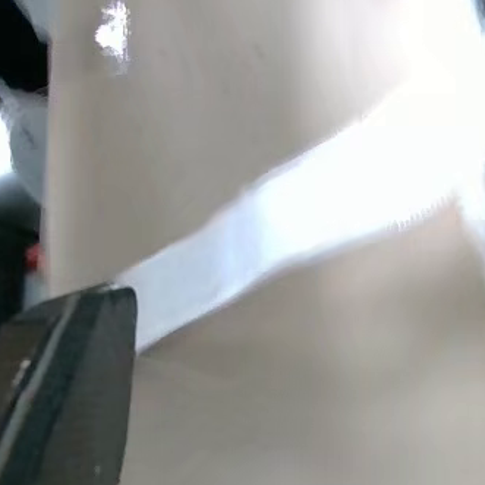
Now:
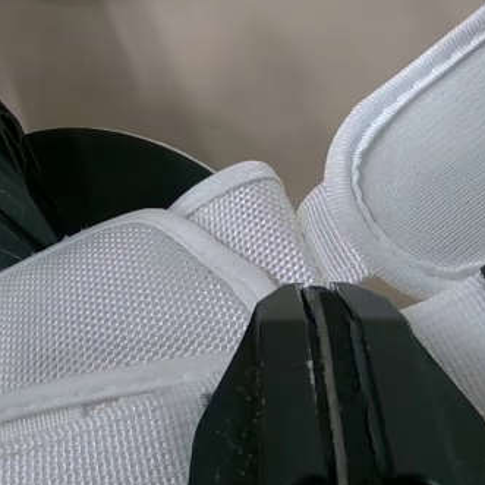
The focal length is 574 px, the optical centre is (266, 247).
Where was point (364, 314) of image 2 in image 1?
on the gripper
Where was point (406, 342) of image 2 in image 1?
on the gripper
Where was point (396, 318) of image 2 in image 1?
on the gripper
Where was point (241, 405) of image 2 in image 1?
on the gripper
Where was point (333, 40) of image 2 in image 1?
out of view
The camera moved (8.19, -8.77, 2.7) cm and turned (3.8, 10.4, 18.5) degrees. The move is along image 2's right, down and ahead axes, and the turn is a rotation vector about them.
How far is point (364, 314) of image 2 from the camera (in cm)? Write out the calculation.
Match in image 1: it moves with the camera, so can't triangulate
Depth by eye ~ 8.0 cm
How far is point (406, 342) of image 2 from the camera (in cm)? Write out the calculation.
Match in image 1: it moves with the camera, so can't triangulate
Depth by eye ~ 7.5 cm
